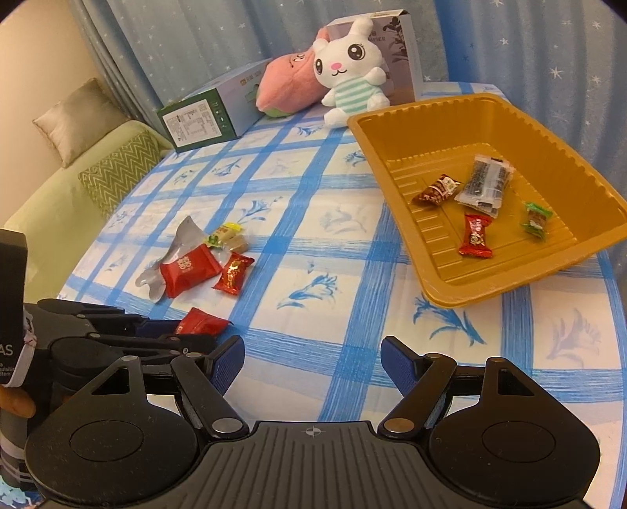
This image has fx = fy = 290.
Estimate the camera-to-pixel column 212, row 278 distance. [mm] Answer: 315 millimetres.
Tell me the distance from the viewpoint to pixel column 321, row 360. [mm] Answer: 219 millimetres.
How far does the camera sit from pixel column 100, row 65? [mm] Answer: 1005 millimetres.
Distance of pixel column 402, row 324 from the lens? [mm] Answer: 218 millimetres.
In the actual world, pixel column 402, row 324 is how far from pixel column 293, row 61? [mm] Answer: 559 millimetres.
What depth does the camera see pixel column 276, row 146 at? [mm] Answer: 478 millimetres.
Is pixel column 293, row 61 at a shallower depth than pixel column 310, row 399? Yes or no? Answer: No.
